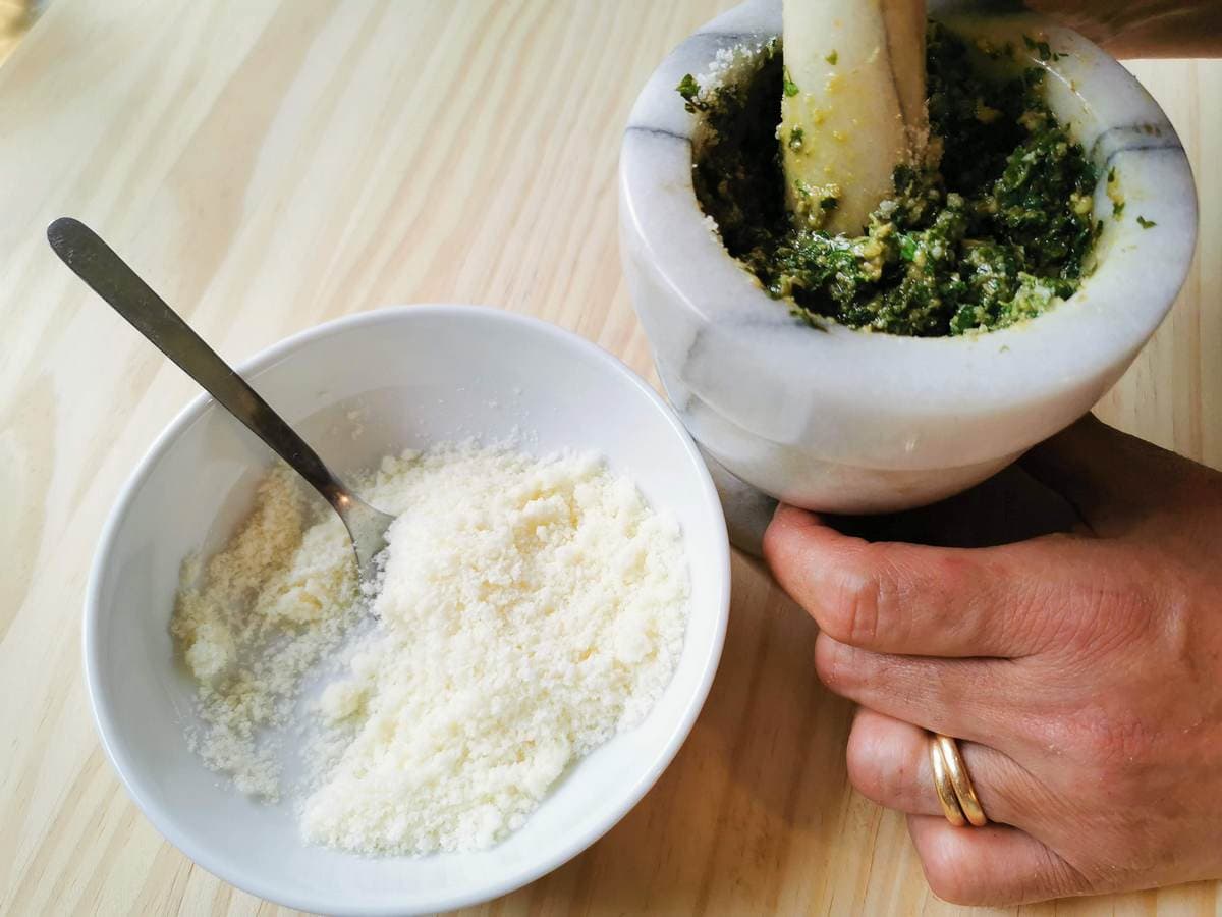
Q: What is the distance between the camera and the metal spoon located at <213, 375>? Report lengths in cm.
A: The metal spoon located at <213, 375> sits about 35.2 centimeters away.
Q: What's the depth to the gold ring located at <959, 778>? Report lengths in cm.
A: Maybe 34.0 centimeters.
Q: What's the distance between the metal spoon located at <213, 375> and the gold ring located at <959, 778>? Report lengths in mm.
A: Estimated: 175 millimeters.
